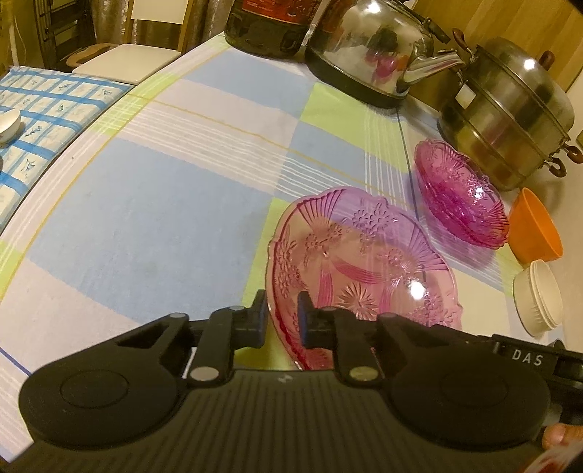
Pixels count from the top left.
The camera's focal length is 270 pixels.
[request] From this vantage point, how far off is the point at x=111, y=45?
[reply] roughly 50in
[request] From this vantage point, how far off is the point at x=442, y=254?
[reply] roughly 11in
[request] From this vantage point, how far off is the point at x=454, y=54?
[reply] roughly 12in
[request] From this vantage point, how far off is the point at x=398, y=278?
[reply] roughly 8in
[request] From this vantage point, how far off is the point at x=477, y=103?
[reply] roughly 15in
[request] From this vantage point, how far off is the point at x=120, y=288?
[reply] roughly 6in
